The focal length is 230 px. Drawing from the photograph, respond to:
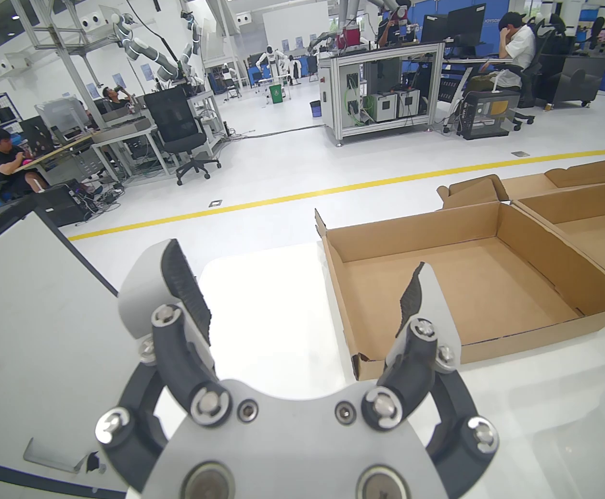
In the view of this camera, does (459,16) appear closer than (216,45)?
Yes

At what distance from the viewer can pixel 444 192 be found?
596 mm

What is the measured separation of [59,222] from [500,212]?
392.5 cm

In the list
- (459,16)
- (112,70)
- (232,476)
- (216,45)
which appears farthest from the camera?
(216,45)

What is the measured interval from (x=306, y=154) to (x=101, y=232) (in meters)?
2.444

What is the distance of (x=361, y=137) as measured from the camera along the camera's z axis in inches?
117.41

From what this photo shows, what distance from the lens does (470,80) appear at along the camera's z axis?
8.212 feet

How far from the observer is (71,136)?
2.897 meters

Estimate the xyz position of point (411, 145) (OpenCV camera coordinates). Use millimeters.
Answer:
(1231, -1171, 2590)

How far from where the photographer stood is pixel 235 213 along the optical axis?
6.772 ft

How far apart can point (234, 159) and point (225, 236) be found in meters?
1.808

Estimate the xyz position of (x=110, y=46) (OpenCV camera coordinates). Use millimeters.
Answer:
(-2933, -3105, 3117)

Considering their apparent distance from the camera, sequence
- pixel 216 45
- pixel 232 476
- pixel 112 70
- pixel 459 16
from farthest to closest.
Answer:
pixel 216 45
pixel 112 70
pixel 459 16
pixel 232 476

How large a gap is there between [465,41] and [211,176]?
323.4 cm

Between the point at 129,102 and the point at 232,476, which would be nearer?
the point at 232,476

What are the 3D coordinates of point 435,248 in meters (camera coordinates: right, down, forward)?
(0.240, -0.003, 0.417)

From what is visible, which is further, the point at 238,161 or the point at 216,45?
the point at 216,45

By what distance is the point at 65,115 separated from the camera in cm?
293.8

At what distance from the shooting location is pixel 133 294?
84mm

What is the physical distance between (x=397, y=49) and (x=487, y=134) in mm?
1365

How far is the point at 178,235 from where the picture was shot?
1.955 metres

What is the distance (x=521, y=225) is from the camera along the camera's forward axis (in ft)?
1.171

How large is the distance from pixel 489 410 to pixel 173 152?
3.283m
